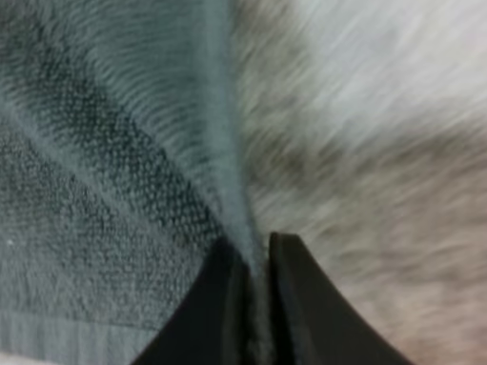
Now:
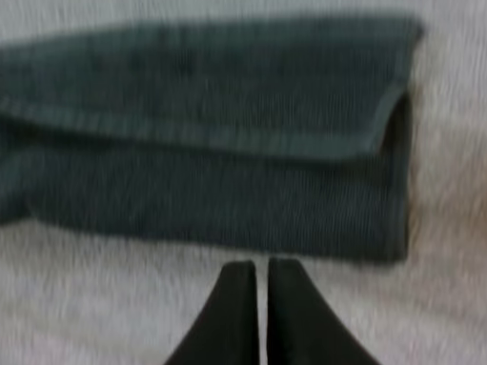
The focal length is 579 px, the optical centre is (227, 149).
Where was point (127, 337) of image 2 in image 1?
out of view
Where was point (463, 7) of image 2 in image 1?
out of view
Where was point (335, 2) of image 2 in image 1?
out of view
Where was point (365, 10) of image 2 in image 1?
out of view
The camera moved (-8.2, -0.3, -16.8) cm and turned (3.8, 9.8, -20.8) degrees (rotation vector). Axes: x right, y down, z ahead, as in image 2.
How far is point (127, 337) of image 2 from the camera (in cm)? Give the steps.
Same point in image 1: out of view, so can't triangulate
Depth ≈ 33.8 cm
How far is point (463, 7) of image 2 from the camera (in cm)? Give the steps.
Same point in image 1: out of view, so can't triangulate
Depth ≈ 28.2 cm
